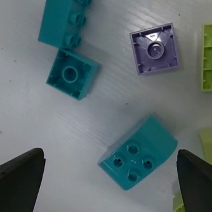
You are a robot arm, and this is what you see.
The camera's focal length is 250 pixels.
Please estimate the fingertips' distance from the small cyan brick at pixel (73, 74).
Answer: 8.4 cm
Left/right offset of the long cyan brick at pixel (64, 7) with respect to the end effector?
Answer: left: 3.4 cm
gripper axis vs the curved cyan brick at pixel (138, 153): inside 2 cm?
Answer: no
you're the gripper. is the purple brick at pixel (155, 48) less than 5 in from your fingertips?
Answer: yes
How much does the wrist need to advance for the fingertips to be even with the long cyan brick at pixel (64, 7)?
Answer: 9.4 cm
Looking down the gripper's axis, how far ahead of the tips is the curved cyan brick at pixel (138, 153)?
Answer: 2.0 cm
